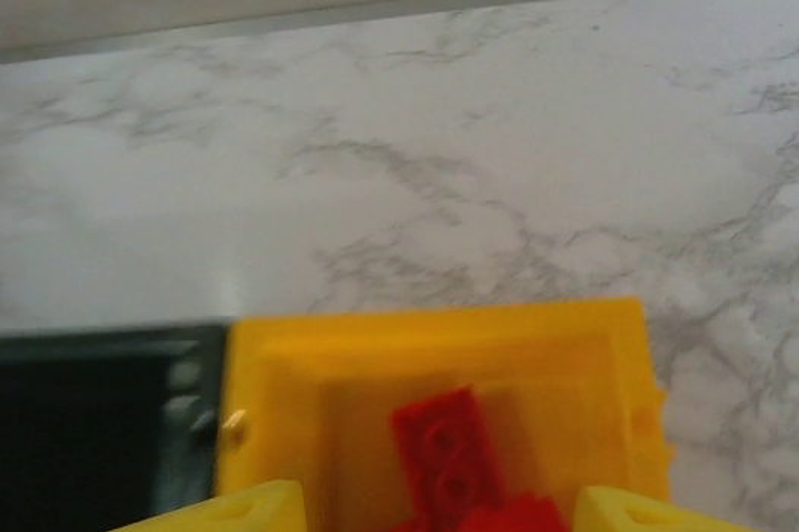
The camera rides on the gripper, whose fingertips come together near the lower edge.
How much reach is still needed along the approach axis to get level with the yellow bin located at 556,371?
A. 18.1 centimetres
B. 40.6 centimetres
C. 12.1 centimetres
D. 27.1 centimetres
C
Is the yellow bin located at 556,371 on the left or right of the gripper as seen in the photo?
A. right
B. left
A
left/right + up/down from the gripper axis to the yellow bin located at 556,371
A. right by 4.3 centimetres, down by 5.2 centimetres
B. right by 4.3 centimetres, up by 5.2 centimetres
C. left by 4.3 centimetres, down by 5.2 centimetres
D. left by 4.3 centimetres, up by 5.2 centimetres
A
